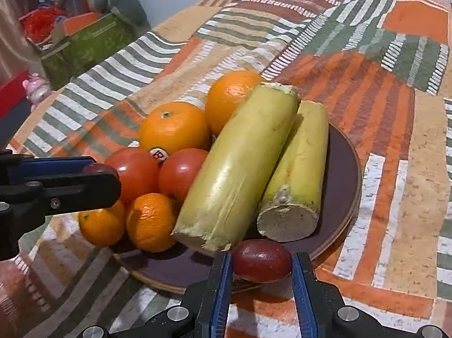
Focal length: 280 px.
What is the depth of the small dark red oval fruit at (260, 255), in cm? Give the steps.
Real size: about 1.9 cm
Edges: (260, 239), (262, 283)
Apparent size = sqrt((262 - 260)^2 + (283 - 239)^2) = 44 px
Depth = focal length * real size / apparent size = 280 * 1.9 / 44 = 12.1 cm
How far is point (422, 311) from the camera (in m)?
0.12
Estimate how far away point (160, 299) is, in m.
0.15
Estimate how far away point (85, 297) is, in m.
0.15
